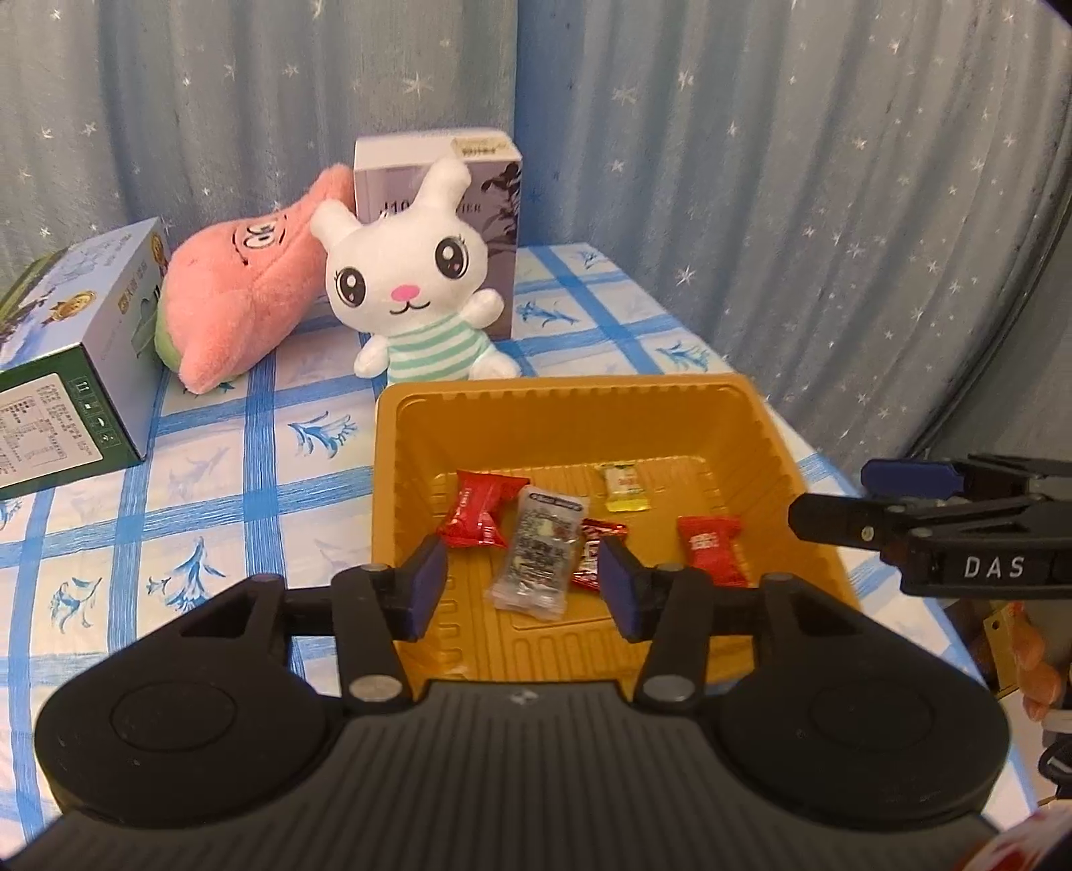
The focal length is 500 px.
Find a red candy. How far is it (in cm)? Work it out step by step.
Position in the image: (470, 524)
Endpoints: (468, 546), (494, 474)
Size in pixels = sqrt((494 - 468)**2 + (546 - 474)**2) = 77 px
Physical size ~ 5.0 cm
Depth = focal length * physical size / size in pixels = 500 * 5.0 / 77 = 32.5 cm
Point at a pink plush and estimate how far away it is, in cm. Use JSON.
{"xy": [240, 285], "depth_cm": 35.8}
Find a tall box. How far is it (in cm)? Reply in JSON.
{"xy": [392, 165], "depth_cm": 33.6}
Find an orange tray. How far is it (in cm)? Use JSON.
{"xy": [705, 445], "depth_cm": 38.1}
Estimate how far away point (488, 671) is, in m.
0.264
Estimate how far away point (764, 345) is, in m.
0.861
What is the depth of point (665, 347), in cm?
49.5
